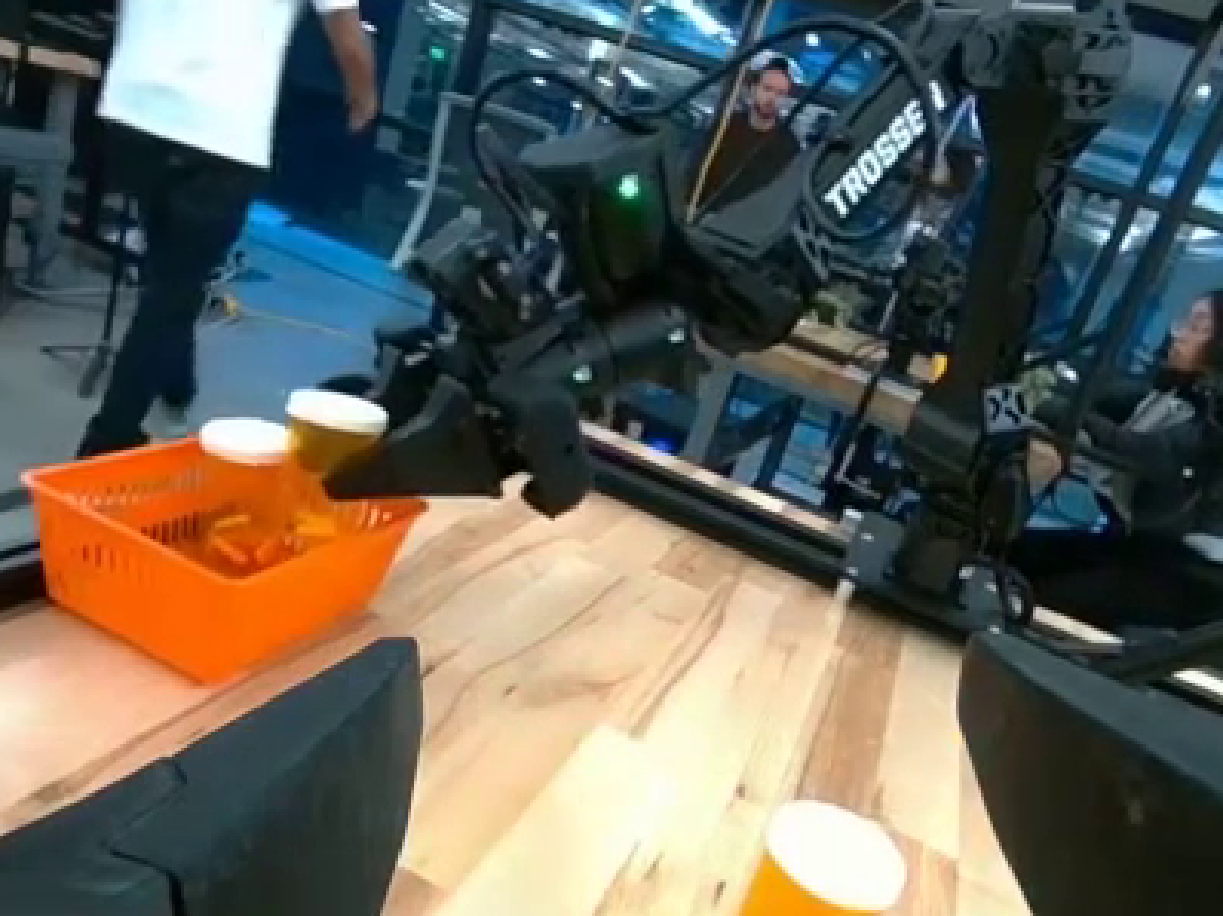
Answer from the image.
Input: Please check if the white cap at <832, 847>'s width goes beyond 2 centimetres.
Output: Yes
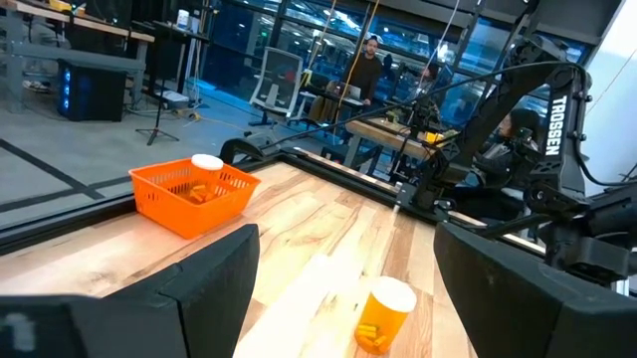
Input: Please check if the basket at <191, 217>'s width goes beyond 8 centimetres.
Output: Yes
